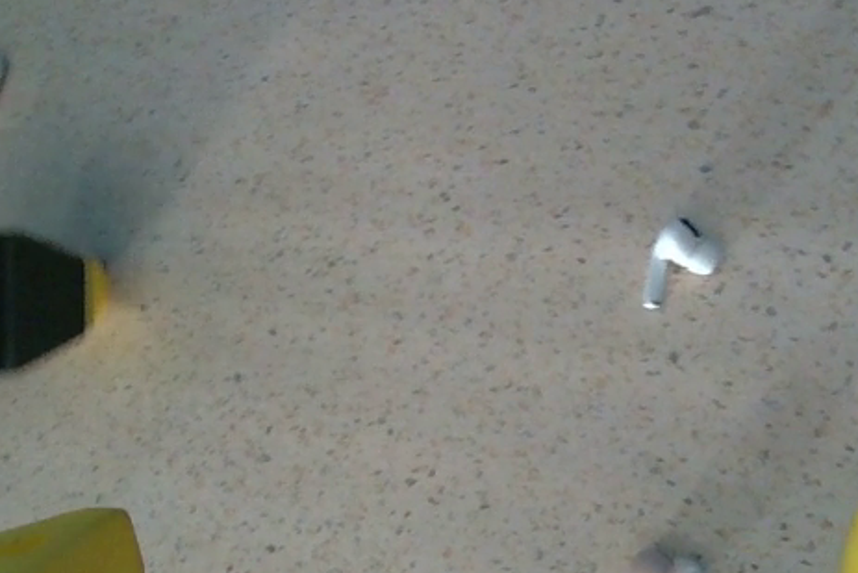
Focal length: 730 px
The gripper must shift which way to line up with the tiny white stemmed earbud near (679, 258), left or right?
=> right
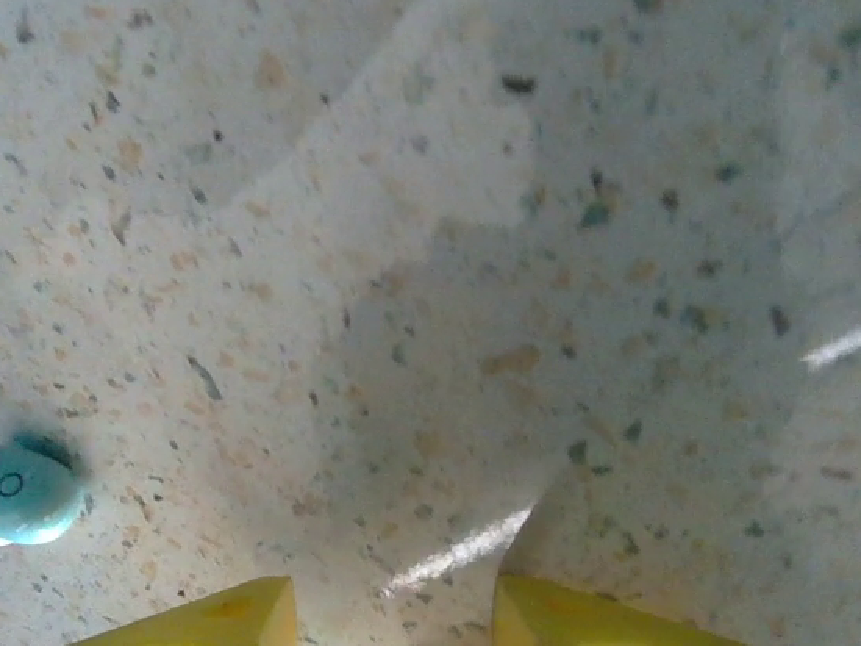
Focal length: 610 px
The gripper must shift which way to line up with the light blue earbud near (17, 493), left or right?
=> left
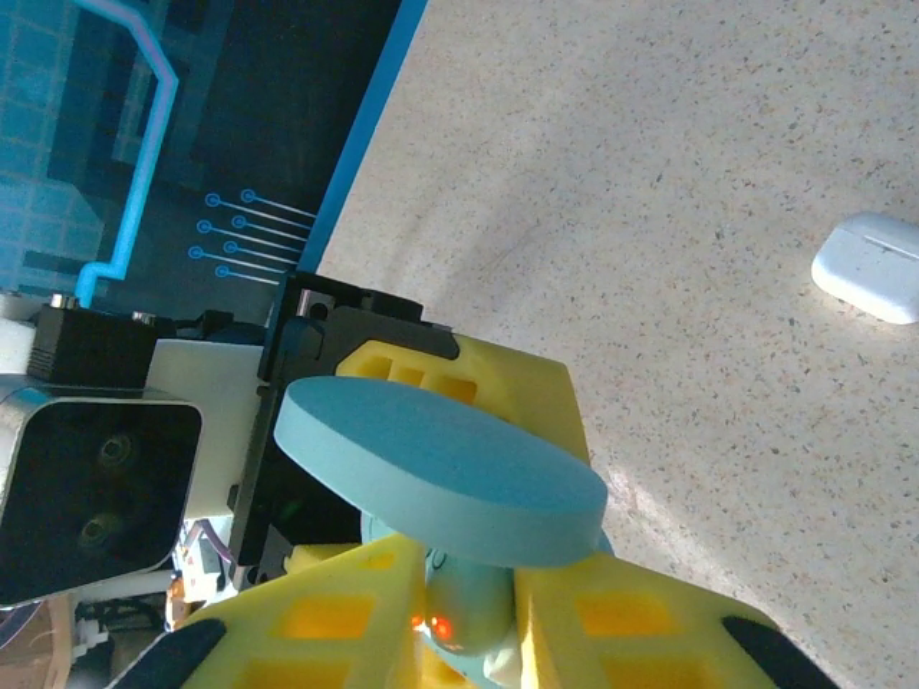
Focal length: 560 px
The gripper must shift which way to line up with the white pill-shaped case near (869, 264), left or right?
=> right
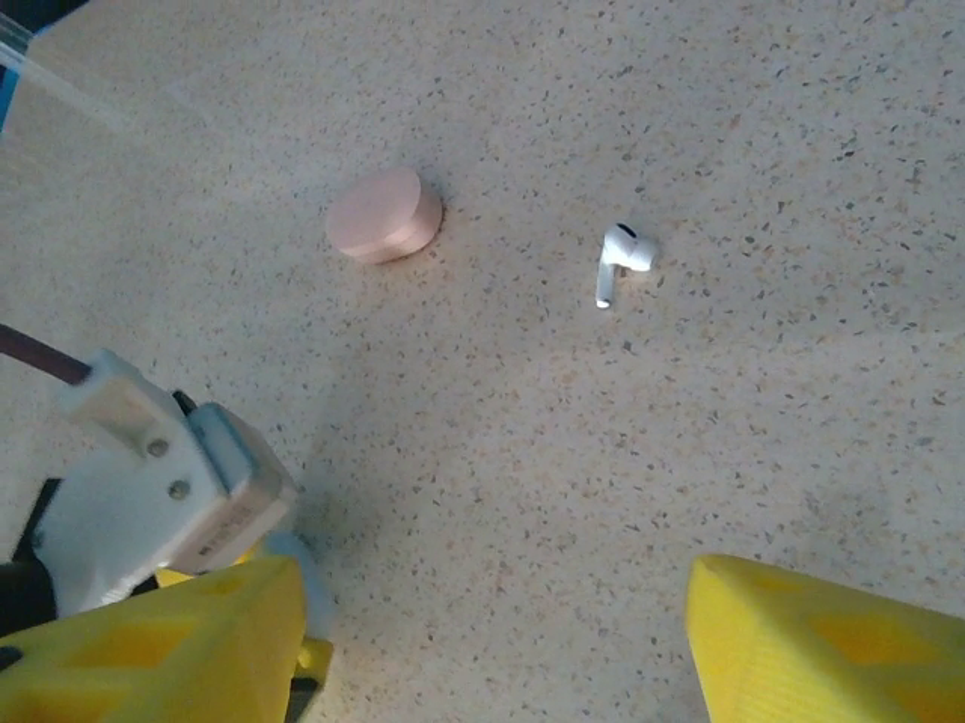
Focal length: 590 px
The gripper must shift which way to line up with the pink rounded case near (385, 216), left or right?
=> left
